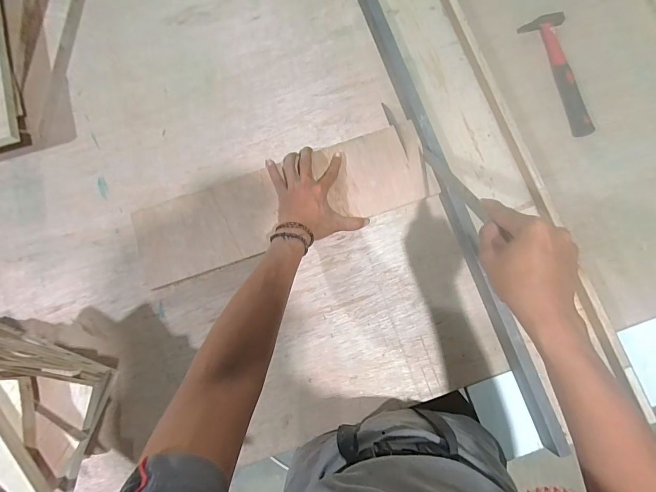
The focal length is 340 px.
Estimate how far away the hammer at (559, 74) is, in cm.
64.0
